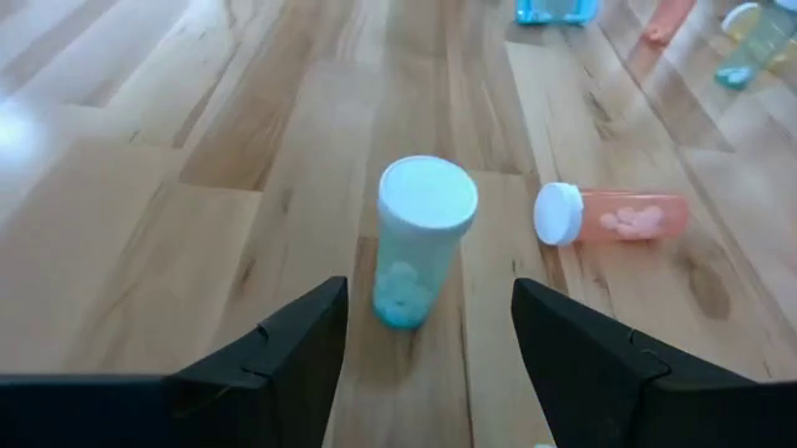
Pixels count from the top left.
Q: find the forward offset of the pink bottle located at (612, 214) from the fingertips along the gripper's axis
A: 6.9 cm or so.
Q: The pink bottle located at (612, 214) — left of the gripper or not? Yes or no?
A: no
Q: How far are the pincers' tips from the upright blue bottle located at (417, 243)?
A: Something like 1.7 cm.
